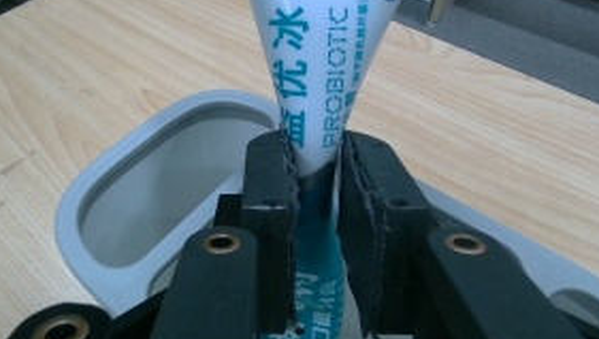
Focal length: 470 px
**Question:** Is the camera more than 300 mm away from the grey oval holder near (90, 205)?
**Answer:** nope

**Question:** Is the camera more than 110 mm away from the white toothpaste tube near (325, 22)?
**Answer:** nope

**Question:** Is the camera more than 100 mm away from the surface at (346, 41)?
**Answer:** nope

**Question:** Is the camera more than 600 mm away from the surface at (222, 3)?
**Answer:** nope

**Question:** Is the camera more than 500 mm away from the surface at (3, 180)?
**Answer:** nope

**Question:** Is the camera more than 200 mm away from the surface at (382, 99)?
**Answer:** yep

